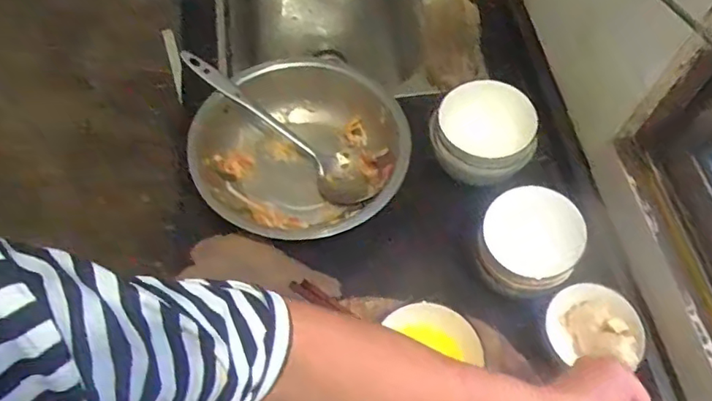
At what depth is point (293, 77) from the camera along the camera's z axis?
2.635ft

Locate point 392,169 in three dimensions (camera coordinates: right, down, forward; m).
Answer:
(0.048, -0.041, 0.747)

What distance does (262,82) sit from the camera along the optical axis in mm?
798

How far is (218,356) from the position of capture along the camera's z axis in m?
0.328

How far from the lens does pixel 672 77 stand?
0.608 meters

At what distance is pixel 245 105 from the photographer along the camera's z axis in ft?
2.440

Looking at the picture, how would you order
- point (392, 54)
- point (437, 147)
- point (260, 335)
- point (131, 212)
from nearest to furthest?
point (260, 335), point (131, 212), point (437, 147), point (392, 54)

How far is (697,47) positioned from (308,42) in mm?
783

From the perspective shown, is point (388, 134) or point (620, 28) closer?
point (388, 134)

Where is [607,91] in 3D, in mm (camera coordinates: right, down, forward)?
(542, -236, 1217)

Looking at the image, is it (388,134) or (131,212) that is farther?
(388,134)

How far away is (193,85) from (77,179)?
0.199 meters

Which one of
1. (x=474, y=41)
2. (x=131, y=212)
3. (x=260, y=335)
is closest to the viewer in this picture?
(x=260, y=335)

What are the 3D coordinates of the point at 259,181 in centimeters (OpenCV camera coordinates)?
(-13.3, -2.6, 78.0)

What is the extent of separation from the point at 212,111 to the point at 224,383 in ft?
1.545

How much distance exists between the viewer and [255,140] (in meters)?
0.767

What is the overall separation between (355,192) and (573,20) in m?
0.665

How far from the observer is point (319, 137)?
819 millimetres

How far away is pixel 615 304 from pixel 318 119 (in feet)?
1.511

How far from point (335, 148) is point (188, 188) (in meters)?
0.225

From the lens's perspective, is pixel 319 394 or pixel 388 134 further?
pixel 388 134

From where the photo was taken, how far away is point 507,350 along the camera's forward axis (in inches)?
24.76

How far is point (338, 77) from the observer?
797 mm
